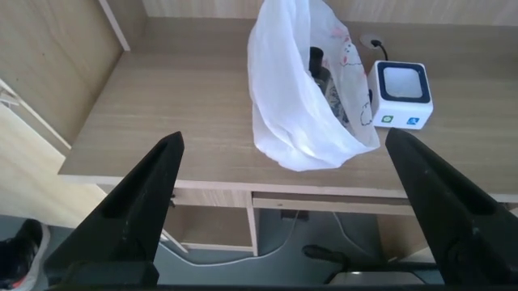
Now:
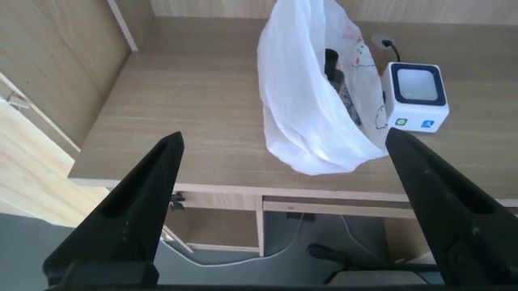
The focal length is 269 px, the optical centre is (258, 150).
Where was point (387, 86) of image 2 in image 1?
[373, 84]
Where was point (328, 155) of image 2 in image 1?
[313, 151]
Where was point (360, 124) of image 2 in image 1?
[347, 122]
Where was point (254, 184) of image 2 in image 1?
[243, 180]
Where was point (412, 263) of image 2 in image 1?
[405, 261]
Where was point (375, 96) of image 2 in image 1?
[361, 94]
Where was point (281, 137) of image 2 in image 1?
[268, 134]
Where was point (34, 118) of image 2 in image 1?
[24, 115]
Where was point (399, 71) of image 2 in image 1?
[385, 69]
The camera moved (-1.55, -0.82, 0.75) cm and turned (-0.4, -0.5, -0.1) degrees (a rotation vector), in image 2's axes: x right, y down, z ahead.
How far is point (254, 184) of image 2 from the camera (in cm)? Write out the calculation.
In image 1: (243, 180)
Lens distortion: small
Corrected for the turn = (243, 180) rotated by (0.4, 0.5, 0.1) degrees = (245, 178)
Shift in x = 245 − 254 = -9 px, too small to triangulate
Depth ≈ 41.9 cm
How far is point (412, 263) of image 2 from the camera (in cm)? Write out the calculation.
In image 1: (405, 261)
Lens distortion: small
Corrected for the turn = (405, 261) rotated by (0.4, 0.5, 0.1) degrees = (407, 260)
Shift in x = 407 − 412 = -5 px, too small to triangulate
Depth ≈ 91.1 cm
